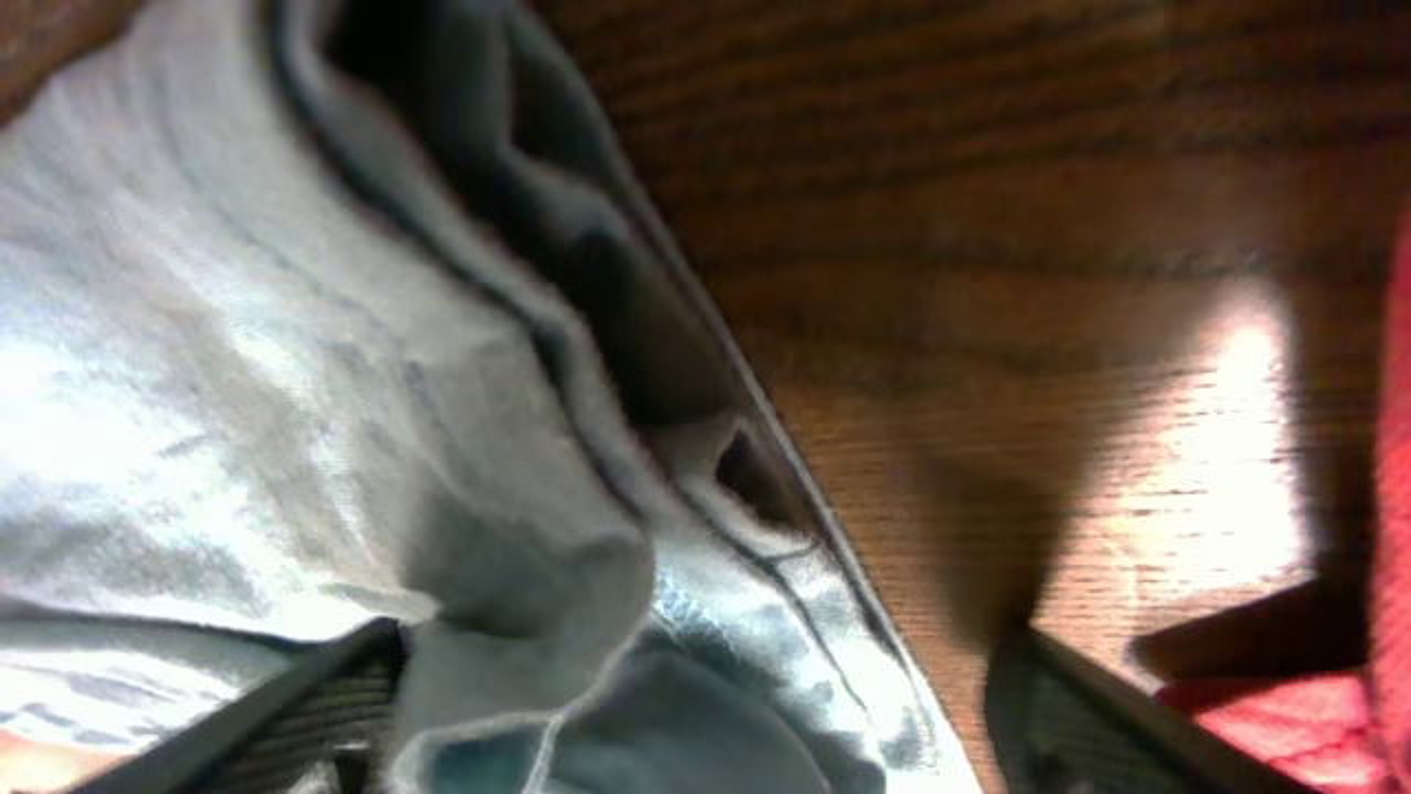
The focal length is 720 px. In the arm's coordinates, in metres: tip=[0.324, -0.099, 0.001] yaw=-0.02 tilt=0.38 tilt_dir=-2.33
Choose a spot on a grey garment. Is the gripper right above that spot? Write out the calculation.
Grey garment: at (688, 629)
Going straight down, the gripper lands at: (697, 657)
Gap right in the picture ≈ -0.001 m
Gap up in the picture ≈ 0.007 m
Picture right, in the arm's axes = (cos(yaw), sin(yaw)) = (cos(-0.02), sin(-0.02)) = (1.000, -0.020)
Picture up, in the arm's axes = (-sin(yaw), cos(yaw)) = (0.020, 1.000)
Move = gap right · picture right + gap up · picture up = -0.001 · (1.000, -0.020) + 0.007 · (0.020, 1.000) = (-0.001, 0.007) m
Target = tip + move = (0.324, -0.099) + (-0.001, 0.007) = (0.323, -0.092) m
Length of the move = √((-0.001)² + 0.007²) = 0.007 m
Lined up (within 0.02 m)? 0.007 < 0.02, so yes
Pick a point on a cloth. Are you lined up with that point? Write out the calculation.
Cloth: at (1319, 726)
Going straight down, the gripper lands at: (697, 657)
Gap right in the picture ≈ 0.070 m
Gap up in the picture ≈ 0.009 m (as if seen from straight overhead; perspective puts the point's pixel below the landing spot)
Picture right, in the arm's axes = (cos(yaw), sin(yaw)) = (cos(-0.02), sin(-0.02)) = (1.000, -0.020)
Picture up, in the arm's axes = (-sin(yaw), cos(yaw)) = (0.020, 1.000)
Move = gap right · picture right + gap up · picture up = 0.070 · (1.000, -0.020) + 0.009 · (0.020, 1.000) = (0.070, 0.008) m
Target = tip + move = (0.324, -0.099) + (0.070, 0.008) = (0.394, -0.091) m
Length of the move = √(0.070² + 0.008²) = 0.070 m
Lined up (within 0.02 m)? 0.070 ≥ 0.02, so no
